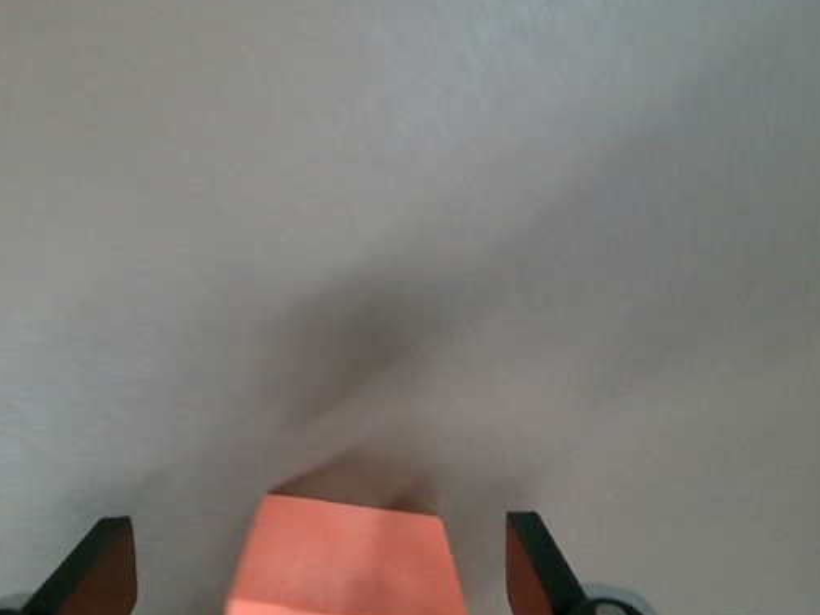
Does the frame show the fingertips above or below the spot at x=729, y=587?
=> above
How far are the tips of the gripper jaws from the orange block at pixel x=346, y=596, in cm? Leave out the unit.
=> 2.2
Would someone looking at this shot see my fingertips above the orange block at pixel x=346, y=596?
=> yes
